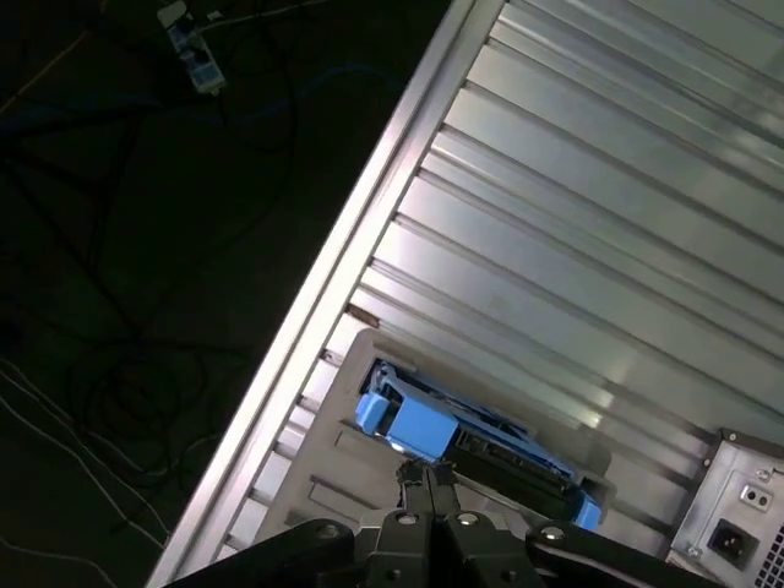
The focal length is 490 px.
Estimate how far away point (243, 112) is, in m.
1.204
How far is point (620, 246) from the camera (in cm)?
38.1
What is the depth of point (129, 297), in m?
1.183
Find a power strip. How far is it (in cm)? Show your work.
Position in the image: (194, 54)
Edges: (179, 56), (205, 42)
Size in the image = √((205 - 179)² + (56 - 42)²) = 30 px
Real size ≈ 7.2 cm
Distance from the camera = focal length · real size / size in the image = 490 · 7.2 / 30 = 117.6 cm
